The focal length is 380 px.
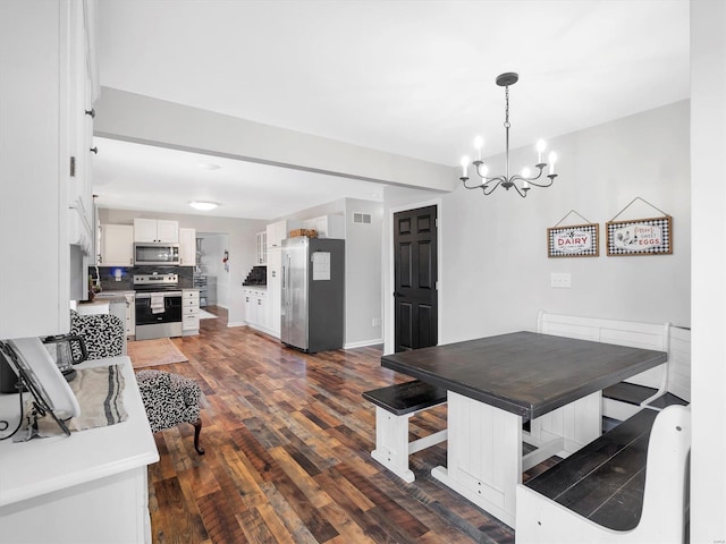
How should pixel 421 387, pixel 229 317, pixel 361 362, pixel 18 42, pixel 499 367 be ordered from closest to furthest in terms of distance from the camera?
pixel 18 42
pixel 499 367
pixel 421 387
pixel 361 362
pixel 229 317

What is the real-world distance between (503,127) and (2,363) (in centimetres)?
335

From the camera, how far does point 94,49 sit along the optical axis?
1.67 m

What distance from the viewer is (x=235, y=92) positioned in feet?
7.73

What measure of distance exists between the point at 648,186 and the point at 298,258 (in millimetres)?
4263

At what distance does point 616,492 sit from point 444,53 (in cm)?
214

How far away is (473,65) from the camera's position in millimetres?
2061

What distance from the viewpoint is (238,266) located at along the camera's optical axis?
26.5 ft

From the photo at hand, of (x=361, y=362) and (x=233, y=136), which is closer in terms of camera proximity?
(x=233, y=136)

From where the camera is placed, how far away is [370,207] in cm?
609

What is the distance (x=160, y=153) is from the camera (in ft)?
11.9

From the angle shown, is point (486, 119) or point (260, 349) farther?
point (260, 349)

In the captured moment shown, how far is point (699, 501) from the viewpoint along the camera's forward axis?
102 centimetres

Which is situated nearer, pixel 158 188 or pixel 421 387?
pixel 421 387

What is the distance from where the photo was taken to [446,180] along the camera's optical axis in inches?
159

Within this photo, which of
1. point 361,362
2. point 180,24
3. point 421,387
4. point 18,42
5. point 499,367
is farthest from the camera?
point 361,362

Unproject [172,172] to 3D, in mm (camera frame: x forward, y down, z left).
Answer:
(4352, -1149, 2200)

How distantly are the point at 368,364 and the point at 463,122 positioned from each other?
3145 millimetres

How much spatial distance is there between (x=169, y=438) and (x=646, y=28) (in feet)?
12.5

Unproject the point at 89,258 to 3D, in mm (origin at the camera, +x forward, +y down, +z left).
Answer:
(2484, -86, 1811)

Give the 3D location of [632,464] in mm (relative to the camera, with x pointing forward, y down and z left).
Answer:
(1639, 838, -1175)

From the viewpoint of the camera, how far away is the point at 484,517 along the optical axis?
6.27 ft

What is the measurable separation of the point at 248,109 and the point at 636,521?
116 inches
